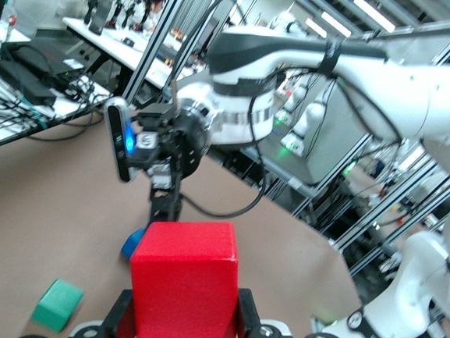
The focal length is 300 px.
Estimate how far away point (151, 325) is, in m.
0.143
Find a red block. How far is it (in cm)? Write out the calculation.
Location: (183, 261)
Opposite edges: (132, 284), (237, 284)
Apparent size = 237 - 132 = 105 px
Real size: about 4.8 cm
Distance from the camera = focal length * real size / apparent size = 300 * 4.8 / 105 = 13.7 cm
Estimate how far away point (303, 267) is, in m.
1.107
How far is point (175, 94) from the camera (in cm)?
42.1
